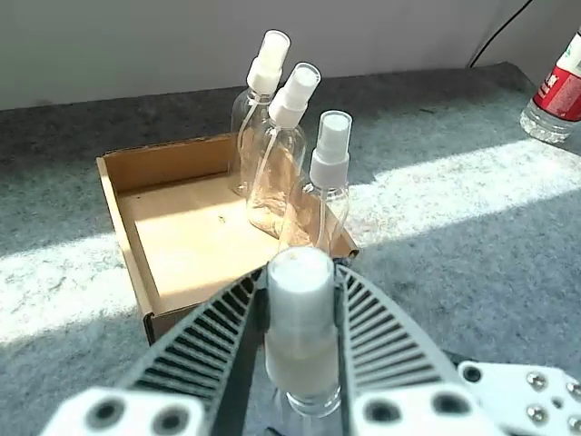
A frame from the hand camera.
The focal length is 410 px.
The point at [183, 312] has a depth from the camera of 9.6 in.
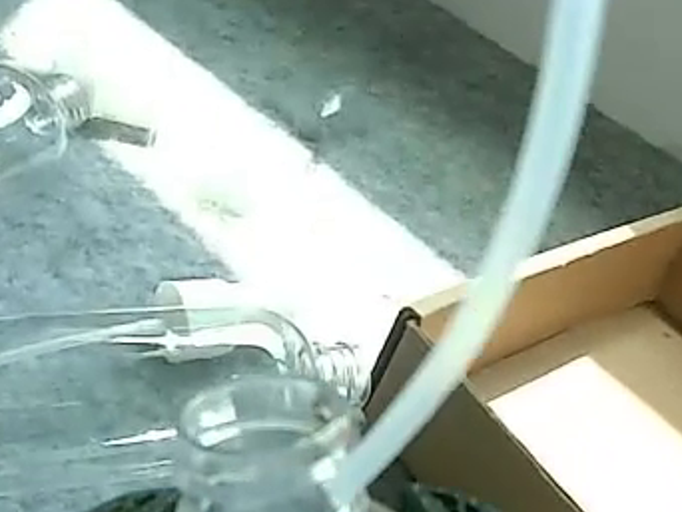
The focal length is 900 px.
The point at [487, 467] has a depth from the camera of 8.3 in.
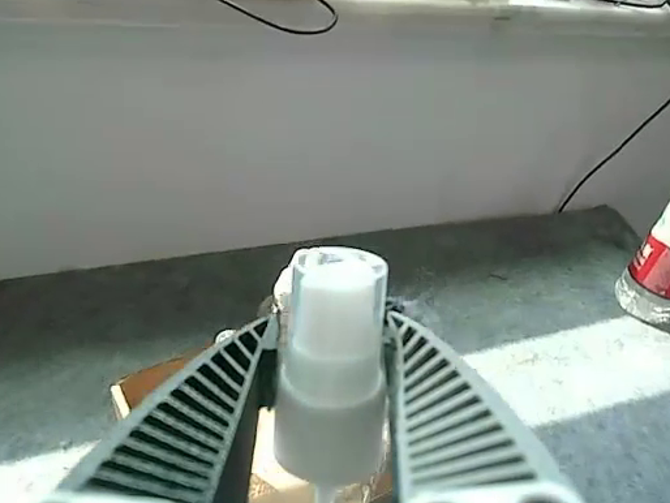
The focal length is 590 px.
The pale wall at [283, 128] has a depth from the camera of 20.7 in.
